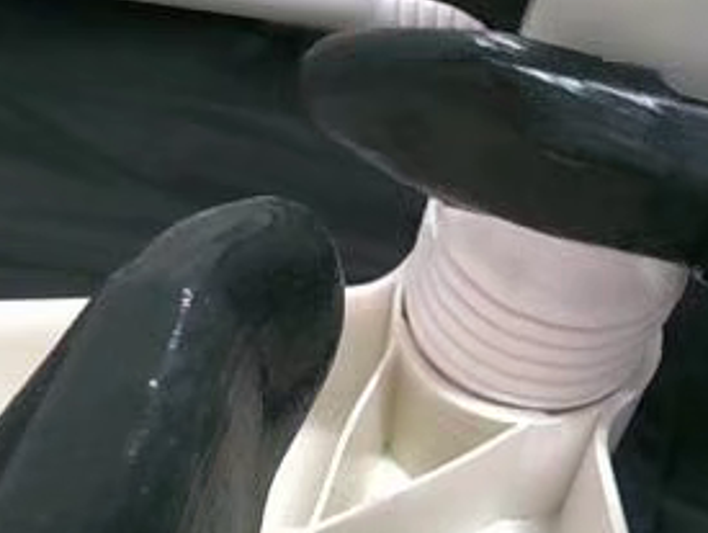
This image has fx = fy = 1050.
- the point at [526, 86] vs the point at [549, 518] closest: The point at [526, 86]
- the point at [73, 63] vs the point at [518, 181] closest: The point at [518, 181]
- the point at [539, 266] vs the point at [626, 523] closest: The point at [539, 266]
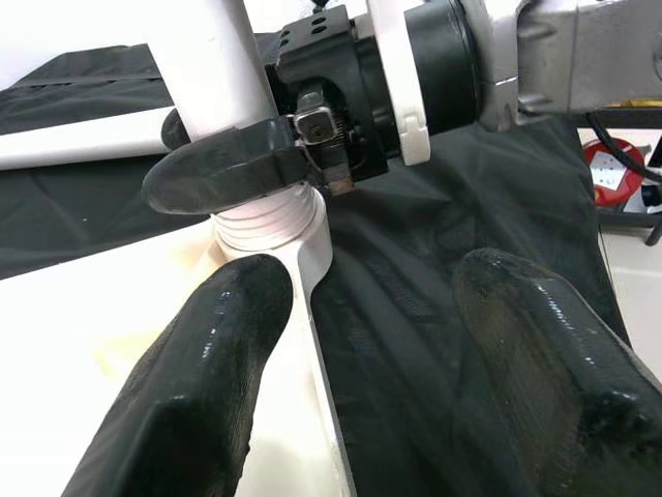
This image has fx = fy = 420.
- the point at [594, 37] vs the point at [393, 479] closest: The point at [594, 37]
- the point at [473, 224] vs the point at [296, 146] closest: The point at [296, 146]
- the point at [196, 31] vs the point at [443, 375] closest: The point at [196, 31]
